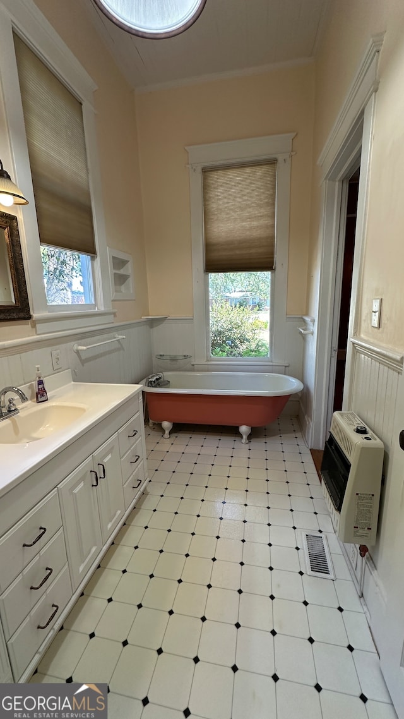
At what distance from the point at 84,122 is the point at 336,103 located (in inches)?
68.9

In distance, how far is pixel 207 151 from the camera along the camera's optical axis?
2.97 metres

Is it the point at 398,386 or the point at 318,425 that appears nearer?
the point at 398,386

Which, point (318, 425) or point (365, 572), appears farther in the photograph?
point (318, 425)

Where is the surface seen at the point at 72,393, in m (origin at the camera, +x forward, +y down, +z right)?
(1.76, 0.21, -0.78)

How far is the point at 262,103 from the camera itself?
2.81 m

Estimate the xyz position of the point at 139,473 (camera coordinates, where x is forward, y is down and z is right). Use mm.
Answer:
(1948, 762, -416)

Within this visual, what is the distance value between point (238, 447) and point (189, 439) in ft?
1.66

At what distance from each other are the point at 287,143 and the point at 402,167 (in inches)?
89.3

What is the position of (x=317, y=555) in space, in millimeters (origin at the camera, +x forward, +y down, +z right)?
(1593, 1071, 633)

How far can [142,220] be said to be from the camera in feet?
10.8

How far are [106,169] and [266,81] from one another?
1.77m

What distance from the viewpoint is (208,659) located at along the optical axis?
116 cm

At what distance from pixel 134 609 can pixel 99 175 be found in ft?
9.36

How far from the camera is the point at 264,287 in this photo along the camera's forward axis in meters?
3.22

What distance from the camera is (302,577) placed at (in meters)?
1.47

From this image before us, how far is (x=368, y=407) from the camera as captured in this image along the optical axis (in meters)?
1.33

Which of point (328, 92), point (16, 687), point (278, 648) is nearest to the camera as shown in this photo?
point (16, 687)

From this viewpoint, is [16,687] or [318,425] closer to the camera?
[16,687]

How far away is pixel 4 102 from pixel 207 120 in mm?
2125

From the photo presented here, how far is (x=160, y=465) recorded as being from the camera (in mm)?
2473

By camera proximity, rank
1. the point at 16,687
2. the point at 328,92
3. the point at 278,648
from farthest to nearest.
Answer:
the point at 328,92 > the point at 278,648 > the point at 16,687

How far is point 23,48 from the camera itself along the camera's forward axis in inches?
62.3
